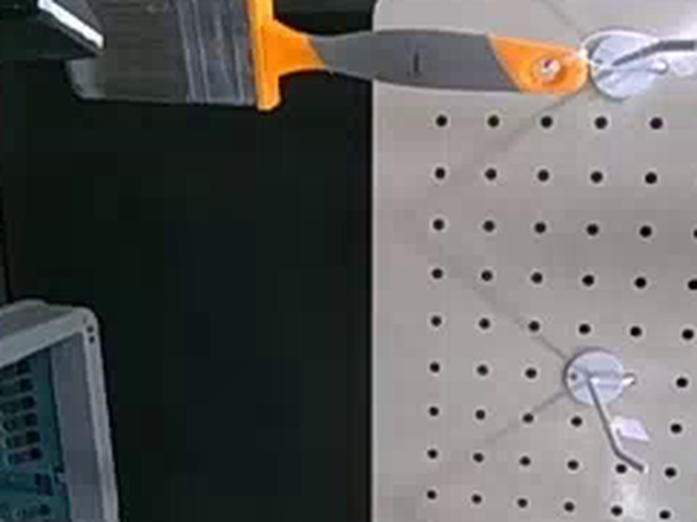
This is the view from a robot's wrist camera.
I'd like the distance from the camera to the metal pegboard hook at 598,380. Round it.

36cm.

